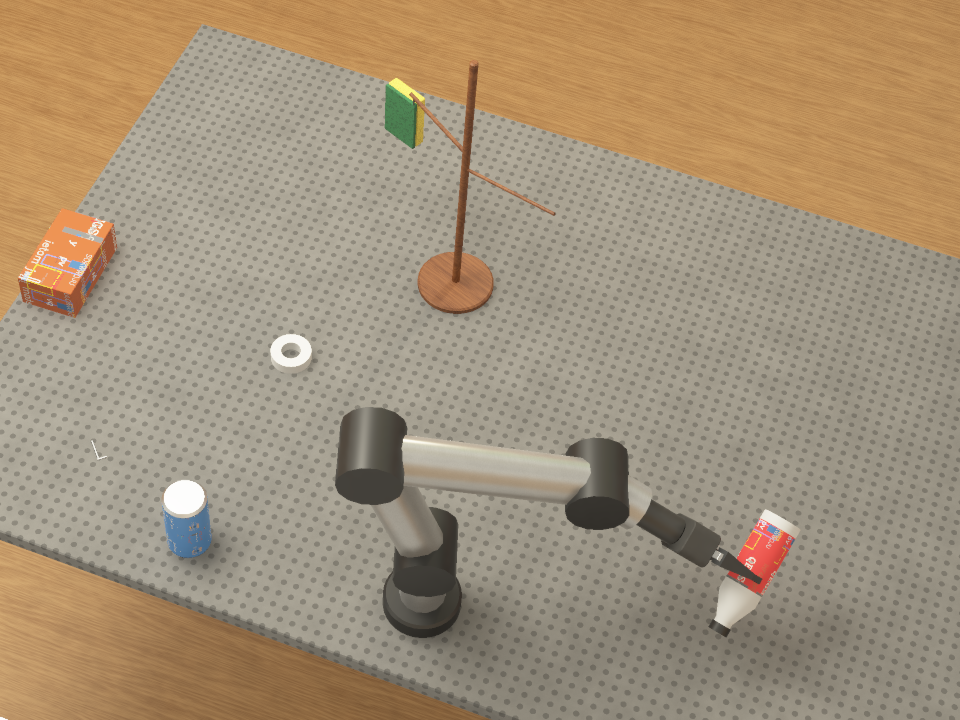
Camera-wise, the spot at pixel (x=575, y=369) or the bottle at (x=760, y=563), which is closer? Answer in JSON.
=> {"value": "bottle at (x=760, y=563)"}
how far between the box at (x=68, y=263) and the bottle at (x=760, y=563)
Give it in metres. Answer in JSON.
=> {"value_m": 1.22}
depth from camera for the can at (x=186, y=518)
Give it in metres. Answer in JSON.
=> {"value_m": 2.64}
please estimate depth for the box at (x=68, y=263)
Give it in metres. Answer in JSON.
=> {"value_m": 2.97}
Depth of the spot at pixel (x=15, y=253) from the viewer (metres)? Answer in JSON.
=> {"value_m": 4.26}
